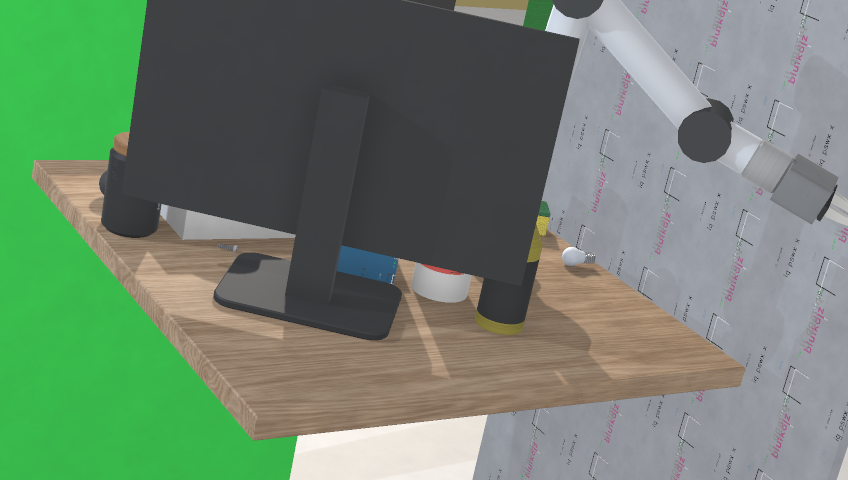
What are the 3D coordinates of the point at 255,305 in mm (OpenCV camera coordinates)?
(-204, 79, 1883)

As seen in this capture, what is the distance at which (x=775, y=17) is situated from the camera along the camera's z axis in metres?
2.265

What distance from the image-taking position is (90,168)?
2.233 meters

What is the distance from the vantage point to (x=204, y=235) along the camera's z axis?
206.8 centimetres

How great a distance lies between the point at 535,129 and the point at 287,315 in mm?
372

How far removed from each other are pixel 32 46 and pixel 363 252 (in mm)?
789

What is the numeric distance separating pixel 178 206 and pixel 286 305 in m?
0.186

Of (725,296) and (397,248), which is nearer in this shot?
(397,248)

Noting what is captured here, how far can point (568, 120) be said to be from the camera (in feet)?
8.797

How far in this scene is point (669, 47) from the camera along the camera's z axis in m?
2.459

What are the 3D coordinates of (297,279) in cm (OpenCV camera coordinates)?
(-15.6, 4.9, 191.9)

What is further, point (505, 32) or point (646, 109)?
point (646, 109)

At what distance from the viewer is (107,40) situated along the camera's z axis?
2.553m

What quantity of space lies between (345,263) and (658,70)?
48.2cm

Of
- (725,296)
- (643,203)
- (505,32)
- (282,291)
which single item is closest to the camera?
(505,32)

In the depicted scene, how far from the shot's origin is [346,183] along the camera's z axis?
1.870m

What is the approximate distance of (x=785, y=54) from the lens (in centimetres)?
225.1
